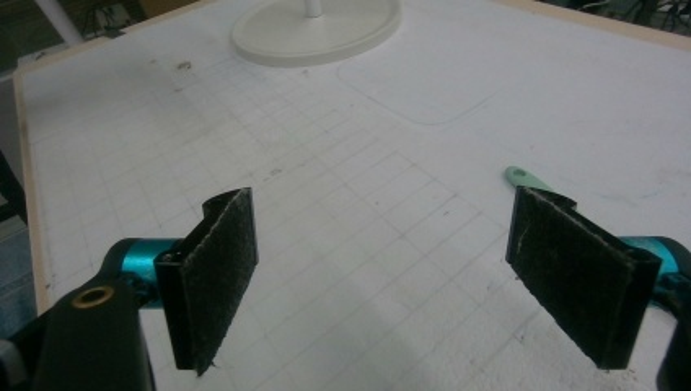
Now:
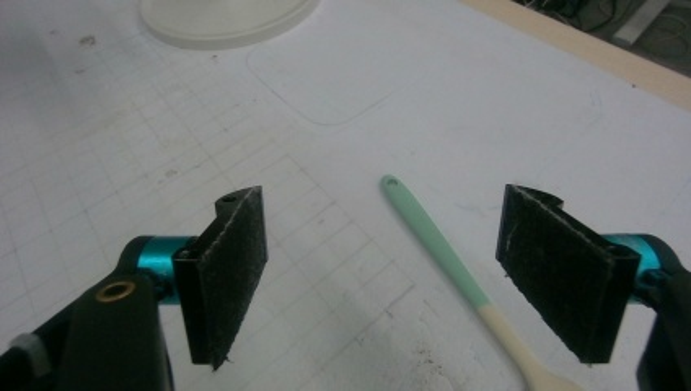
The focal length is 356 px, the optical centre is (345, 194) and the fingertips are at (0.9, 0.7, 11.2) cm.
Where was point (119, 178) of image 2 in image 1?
[224, 177]
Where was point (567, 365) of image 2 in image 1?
out of view
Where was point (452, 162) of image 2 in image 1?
[579, 153]
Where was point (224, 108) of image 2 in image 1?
[321, 113]
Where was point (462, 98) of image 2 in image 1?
[572, 96]
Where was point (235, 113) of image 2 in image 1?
[333, 117]
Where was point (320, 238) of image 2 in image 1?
[449, 229]
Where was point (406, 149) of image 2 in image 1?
[524, 142]
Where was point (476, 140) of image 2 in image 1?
[601, 133]
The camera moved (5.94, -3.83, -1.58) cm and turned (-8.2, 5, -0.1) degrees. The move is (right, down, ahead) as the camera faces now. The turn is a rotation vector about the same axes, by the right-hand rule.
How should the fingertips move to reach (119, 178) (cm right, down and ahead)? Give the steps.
Match in image 1: (224, 177)
Lens distortion: small
With the camera's turn undone = (224, 177) rotated by (8.2, -5, 0.1) degrees = (186, 123)
Parallax in x = 186 - 119 = 67 px
Pixels from centre = 186 - 345 = -159 px
Depth = (focal length * move right - pixels from centre * move ahead) / parallax = (356 * 5.94 - (-159) * (-1.58)) / 67 = (2114.64 - 251.22) / 67 = 1863.42 / 67 = 27.8 cm
Right of the camera: about -17.8 cm
Down from the camera: about -1.3 cm
From the fingertips = (right, down, depth) - fingertips = (-17.8, -1.3, 27.8) - (0.9, 0.7, 11.2) = (-18.7, -2.0, 16.6) cm
Is that point where the fingertips would close? no
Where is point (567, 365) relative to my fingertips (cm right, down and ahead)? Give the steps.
Match in image 1: out of view, so can't triangulate
Depth by eye: about 18.4 cm
Right of the camera: about 11.6 cm
Down from the camera: about 9.0 cm
From the fingertips = (right, down, depth) - fingertips = (11.6, 9.0, 18.4) - (0.9, 0.7, 11.2) = (10.7, 8.3, 7.2) cm
Is that point where the fingertips would close? no
